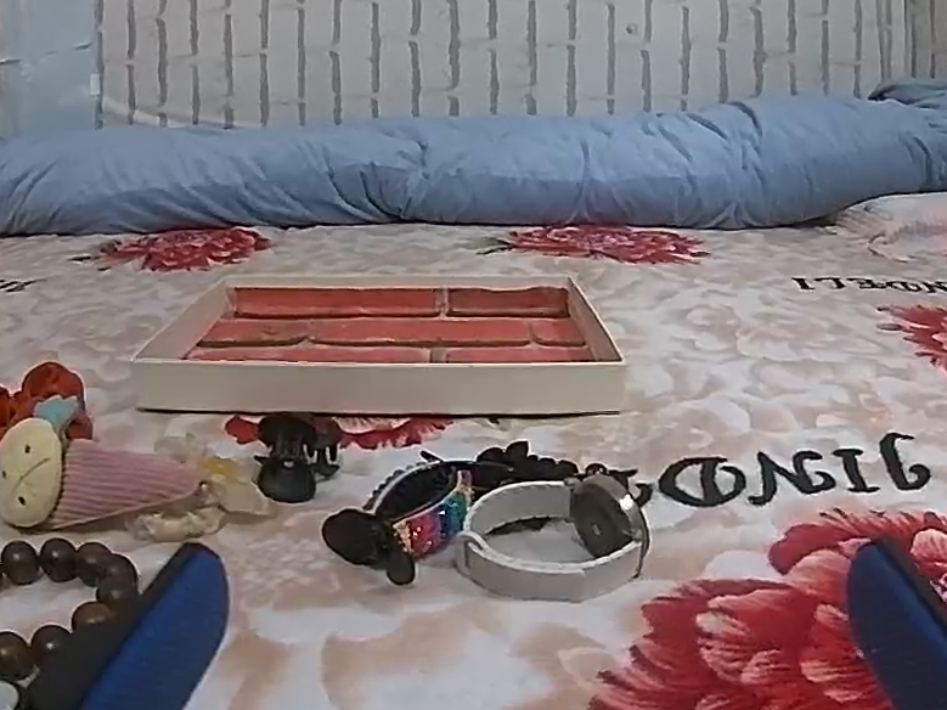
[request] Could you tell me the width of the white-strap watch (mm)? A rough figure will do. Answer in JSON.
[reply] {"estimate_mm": 79}
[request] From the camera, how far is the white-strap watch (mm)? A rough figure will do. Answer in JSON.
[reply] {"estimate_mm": 311}
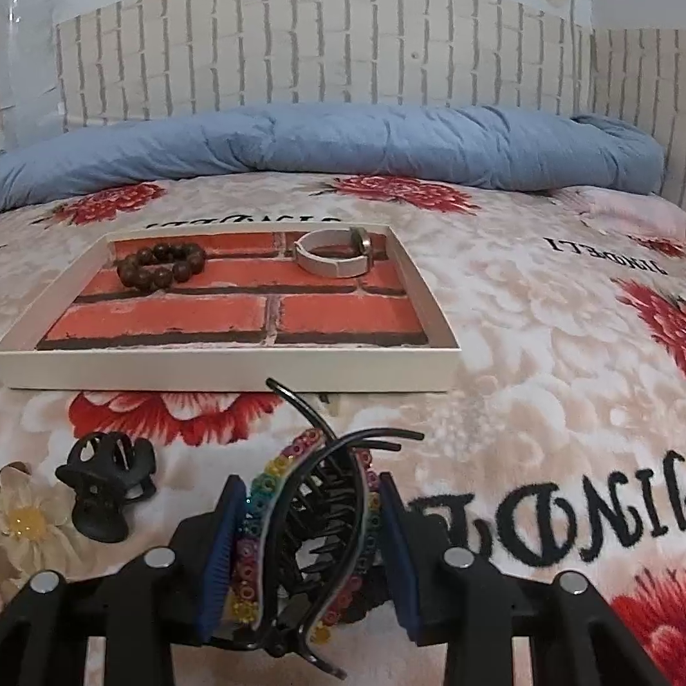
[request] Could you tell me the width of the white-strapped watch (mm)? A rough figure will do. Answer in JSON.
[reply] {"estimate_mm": 73}
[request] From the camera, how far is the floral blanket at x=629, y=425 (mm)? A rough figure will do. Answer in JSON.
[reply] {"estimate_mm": 209}
